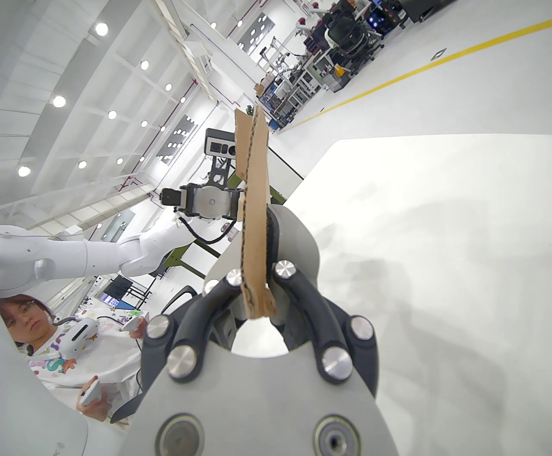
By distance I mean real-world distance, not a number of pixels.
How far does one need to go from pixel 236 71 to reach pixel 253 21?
1684mm

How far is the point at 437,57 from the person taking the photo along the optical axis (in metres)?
1.24

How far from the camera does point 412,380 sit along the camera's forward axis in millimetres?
168

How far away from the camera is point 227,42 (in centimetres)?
382.6

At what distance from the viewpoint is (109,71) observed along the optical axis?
3603mm

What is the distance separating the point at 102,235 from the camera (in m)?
4.65

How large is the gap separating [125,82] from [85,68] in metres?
0.85

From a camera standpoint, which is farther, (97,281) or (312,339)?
(97,281)

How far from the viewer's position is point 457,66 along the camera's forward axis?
1.06 meters

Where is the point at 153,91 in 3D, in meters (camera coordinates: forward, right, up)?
(4.787, -2.944, 3.040)

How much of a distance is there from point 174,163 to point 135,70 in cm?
209.9

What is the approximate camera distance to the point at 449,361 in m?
0.16

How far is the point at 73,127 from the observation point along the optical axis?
3.70m

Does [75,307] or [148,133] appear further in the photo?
[148,133]

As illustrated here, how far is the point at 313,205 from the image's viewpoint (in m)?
0.51

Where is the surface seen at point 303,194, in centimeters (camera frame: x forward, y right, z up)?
(59.0, 8.2, 6.4)

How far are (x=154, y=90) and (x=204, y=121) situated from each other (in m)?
1.34

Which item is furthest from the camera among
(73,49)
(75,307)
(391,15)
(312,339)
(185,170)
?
(185,170)

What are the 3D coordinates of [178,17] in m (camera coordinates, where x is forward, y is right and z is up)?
(3.358, -1.702, 3.518)

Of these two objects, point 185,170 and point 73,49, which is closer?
point 73,49

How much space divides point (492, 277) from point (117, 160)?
6.70 m

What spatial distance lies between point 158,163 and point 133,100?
1566 mm

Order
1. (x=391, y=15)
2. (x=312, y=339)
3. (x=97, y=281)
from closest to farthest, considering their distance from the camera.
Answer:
1. (x=312, y=339)
2. (x=391, y=15)
3. (x=97, y=281)
